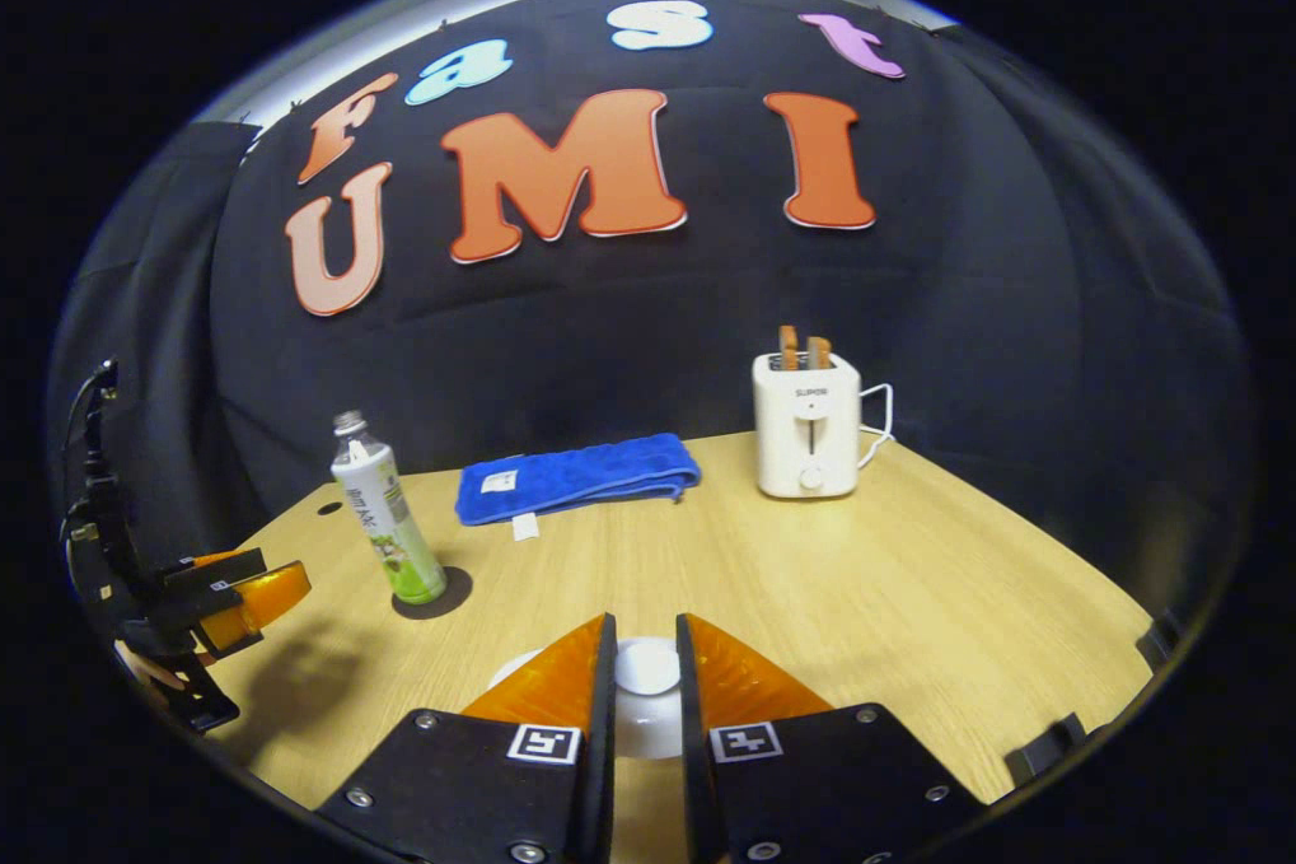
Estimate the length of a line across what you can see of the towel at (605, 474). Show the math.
Physical size ≈ 36.3 cm
Edges: (458, 493), (695, 463)
Apparent size = sqrt((695 - 458)^2 + (493 - 463)^2) = 239 px
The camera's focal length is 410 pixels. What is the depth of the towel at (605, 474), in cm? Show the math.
Depth = focal length * physical size / apparent size = 410 * 36.3 / 239 = 62.3 cm
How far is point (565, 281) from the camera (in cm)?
61.6
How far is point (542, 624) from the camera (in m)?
0.312
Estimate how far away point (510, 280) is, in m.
0.607
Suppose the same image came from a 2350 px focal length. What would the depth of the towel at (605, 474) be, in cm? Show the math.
Depth = focal length * physical size / apparent size = 2350 * 36.3 / 239 = 356.9 cm
